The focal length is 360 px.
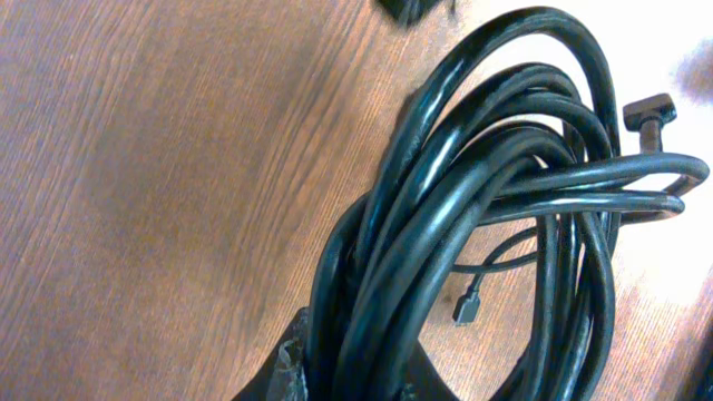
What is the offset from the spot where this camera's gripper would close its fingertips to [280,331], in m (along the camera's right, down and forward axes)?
(-0.059, 0.066, 0.182)

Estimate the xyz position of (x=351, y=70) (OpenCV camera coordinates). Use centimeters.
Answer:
(-0.5, -10.0, 27.7)

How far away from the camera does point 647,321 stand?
0.887 feet

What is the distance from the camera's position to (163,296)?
27.9 centimetres

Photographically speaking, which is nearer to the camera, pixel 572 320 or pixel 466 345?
pixel 572 320

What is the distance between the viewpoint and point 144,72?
0.28 m

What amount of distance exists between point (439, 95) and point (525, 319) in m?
0.25

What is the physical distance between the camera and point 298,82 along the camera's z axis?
278 mm

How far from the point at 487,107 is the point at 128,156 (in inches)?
11.44

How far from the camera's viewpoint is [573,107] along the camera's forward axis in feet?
0.31

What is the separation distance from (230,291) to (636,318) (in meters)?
0.31

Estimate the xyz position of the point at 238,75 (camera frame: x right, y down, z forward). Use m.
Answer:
(-0.092, -0.098, 0.279)

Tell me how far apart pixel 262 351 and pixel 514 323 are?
194 mm

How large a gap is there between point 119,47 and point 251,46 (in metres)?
0.10

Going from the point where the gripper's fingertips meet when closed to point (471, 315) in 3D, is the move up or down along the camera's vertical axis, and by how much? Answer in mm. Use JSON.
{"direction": "down", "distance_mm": 52}

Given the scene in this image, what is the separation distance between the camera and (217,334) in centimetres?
27.8

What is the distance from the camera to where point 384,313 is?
0.06 m

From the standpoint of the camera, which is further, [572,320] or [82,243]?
[82,243]

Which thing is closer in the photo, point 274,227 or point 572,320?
point 572,320

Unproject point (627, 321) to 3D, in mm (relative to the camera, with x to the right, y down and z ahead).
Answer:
(204, 91, 271)

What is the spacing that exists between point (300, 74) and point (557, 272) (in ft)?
0.76

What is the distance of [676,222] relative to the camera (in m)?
0.27

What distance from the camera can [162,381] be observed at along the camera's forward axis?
279 mm

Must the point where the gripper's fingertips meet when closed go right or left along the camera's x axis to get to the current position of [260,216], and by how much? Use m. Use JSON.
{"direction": "left", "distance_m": 0.074}

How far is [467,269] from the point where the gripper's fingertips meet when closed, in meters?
0.19
